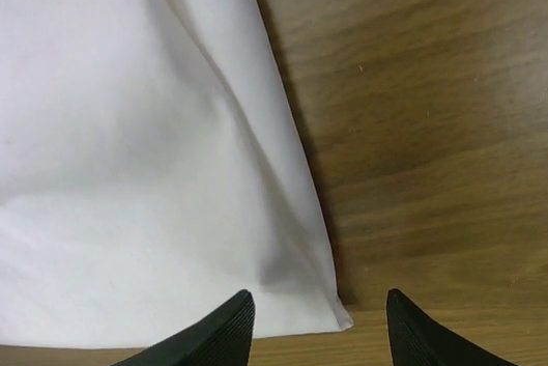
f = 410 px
I'm aiming for the white cloth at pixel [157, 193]: left or right from here? Answer in JSON.
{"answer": "left"}

How far forward is the white cloth, measured from the fingertips along where the gripper points in cm? Answer in JSON.
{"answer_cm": 3.0}

